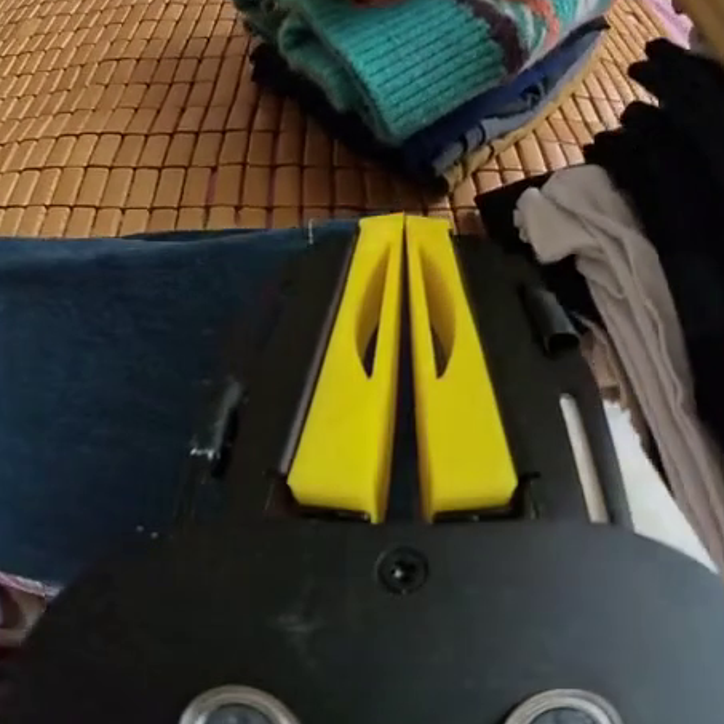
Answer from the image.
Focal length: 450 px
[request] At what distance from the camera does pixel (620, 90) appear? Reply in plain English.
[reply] Pixel (620, 90) appears at a camera distance of 39.1 centimeters.
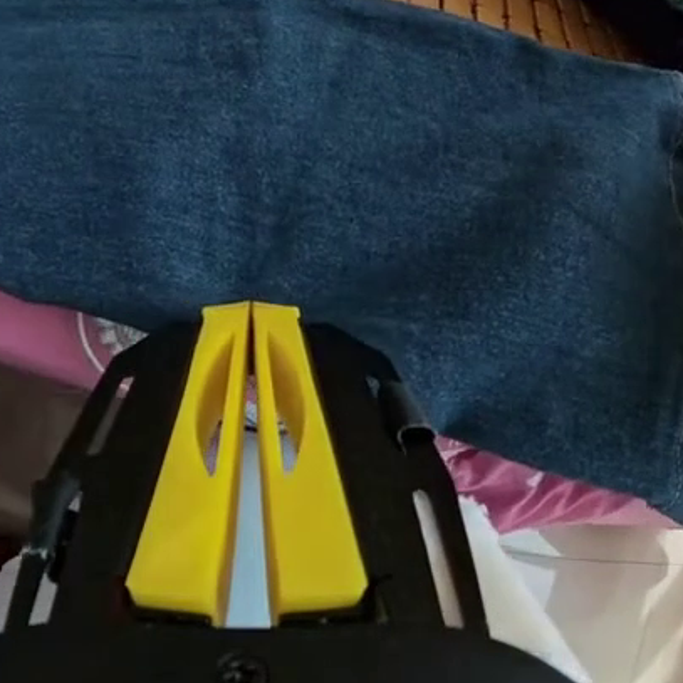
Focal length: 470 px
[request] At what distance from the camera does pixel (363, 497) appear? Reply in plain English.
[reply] Pixel (363, 497) appears at a camera distance of 7.4 centimeters.
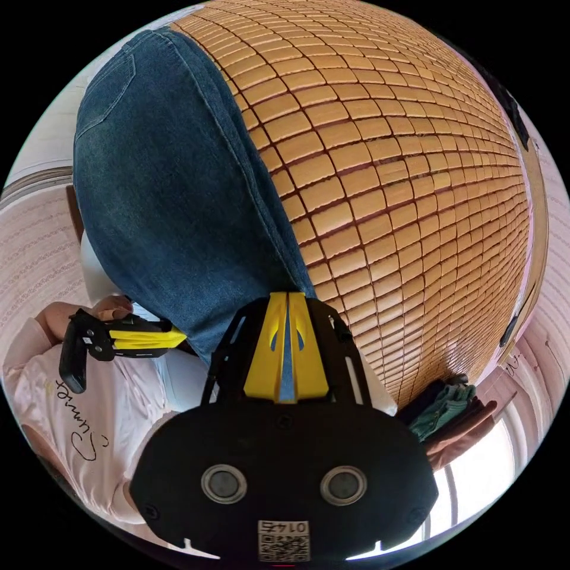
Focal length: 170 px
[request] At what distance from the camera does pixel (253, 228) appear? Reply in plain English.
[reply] Pixel (253, 228) appears at a camera distance of 14.4 centimeters.
